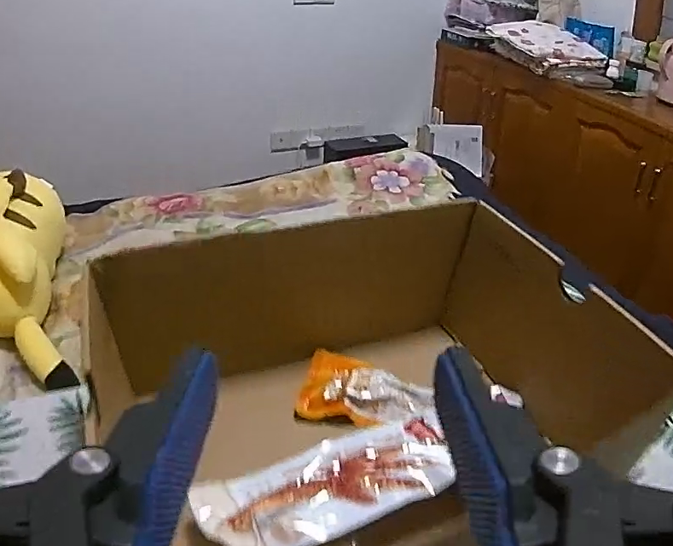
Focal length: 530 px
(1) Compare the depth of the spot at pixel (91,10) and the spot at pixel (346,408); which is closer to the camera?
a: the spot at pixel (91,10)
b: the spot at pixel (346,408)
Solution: b
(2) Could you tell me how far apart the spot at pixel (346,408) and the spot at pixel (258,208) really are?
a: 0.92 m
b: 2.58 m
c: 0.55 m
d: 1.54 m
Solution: a
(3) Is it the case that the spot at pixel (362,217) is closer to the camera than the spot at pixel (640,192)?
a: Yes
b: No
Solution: a
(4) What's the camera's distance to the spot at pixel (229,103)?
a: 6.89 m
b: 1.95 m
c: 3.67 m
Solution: b
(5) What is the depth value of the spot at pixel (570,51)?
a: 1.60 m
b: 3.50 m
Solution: a
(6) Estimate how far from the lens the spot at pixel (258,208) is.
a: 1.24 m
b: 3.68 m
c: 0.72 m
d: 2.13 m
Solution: a
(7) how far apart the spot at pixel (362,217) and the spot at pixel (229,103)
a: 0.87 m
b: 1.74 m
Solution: b
